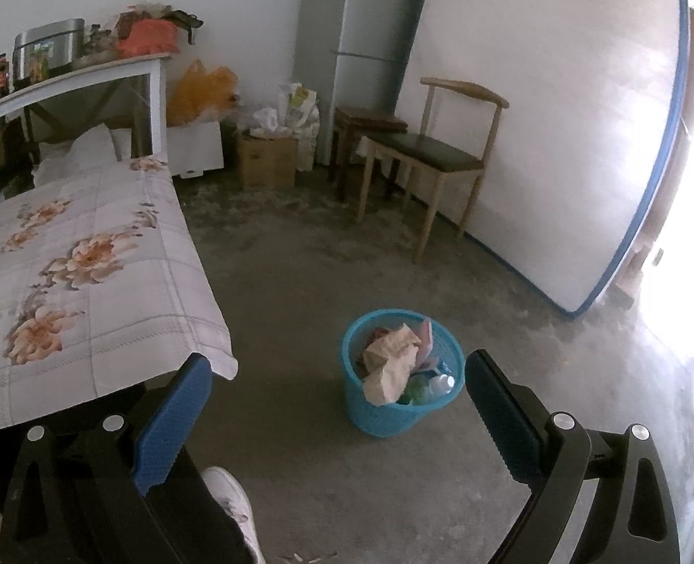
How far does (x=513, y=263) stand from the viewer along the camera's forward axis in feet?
4.186

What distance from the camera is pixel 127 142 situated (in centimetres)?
109.4

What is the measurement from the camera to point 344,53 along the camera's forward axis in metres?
1.422

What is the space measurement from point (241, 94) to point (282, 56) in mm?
398

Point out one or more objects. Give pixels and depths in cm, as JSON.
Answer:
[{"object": "wooden chair", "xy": [433, 158], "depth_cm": 102.6}, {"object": "leaning white board", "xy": [561, 137], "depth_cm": 92.8}, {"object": "blue plastic waste basket", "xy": [400, 412], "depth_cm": 54.8}]

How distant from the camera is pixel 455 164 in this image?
102.7 cm

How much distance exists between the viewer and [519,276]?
1264mm

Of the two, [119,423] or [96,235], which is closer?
[119,423]

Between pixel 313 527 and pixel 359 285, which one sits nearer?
pixel 313 527

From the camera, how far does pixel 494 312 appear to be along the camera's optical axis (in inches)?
42.07

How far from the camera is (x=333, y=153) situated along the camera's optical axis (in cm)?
165.4

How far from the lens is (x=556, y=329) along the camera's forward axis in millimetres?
1031

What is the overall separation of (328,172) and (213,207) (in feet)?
2.272

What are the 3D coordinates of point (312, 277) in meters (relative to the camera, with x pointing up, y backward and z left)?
(0.017, -1.089, 0.117)

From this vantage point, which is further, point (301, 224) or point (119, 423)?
point (301, 224)

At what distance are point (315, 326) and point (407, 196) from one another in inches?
37.54

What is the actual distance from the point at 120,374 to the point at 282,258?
3.131 feet

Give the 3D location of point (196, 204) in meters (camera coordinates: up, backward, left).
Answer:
(0.372, -1.375, 0.731)
